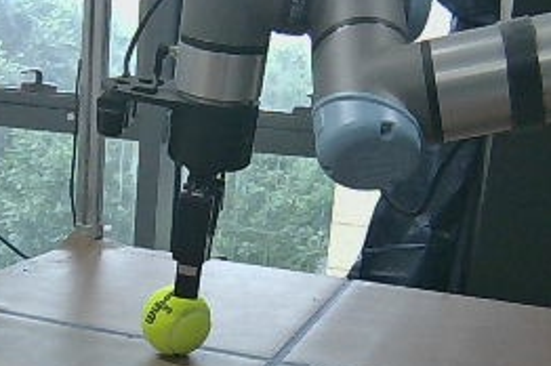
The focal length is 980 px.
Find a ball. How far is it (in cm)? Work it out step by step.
Pixel: (175, 320)
Edges: (143, 310), (206, 335)
Size in pixels = √((206 - 143)² + (335 - 310)²) = 68 px
Physical size ≈ 6.4 cm
Depth = focal length × physical size / size in pixels = 980 × 6.4 / 68 = 92.2 cm
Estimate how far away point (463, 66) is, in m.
0.68
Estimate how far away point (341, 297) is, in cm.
122.1
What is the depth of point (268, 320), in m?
1.09
